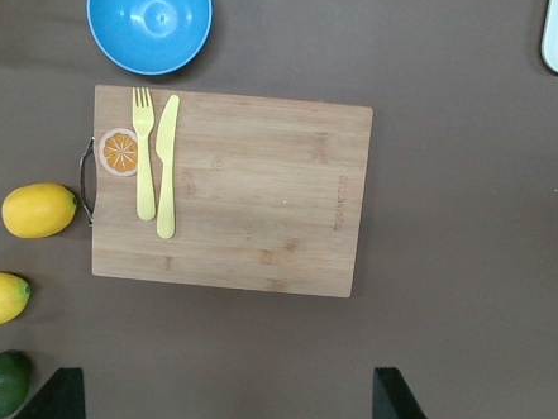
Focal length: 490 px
Point to the cutting board. Answer: <258, 195>
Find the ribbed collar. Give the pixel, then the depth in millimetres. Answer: Not found
From where this photo was taken, how far away is the spot at pixel <510, 363>? Answer: Approximately 663 millimetres
